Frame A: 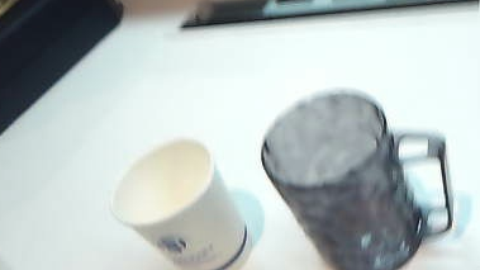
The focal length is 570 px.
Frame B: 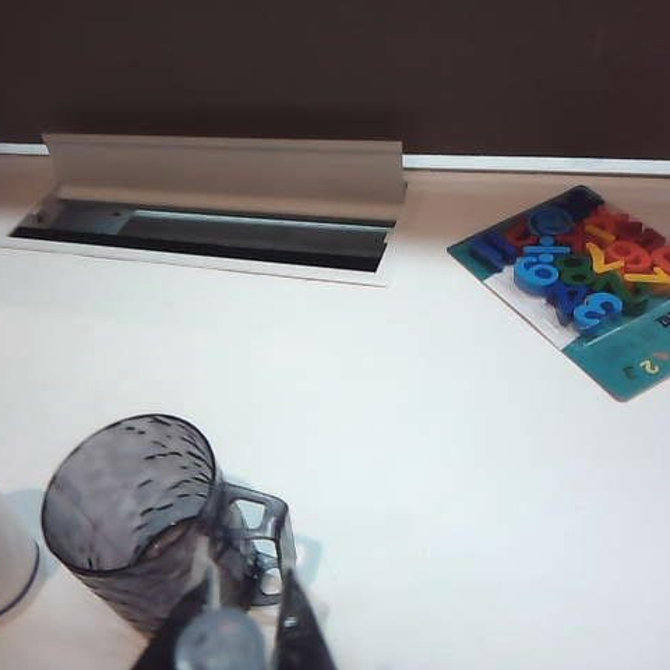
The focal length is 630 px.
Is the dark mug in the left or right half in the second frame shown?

left

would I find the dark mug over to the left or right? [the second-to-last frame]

right

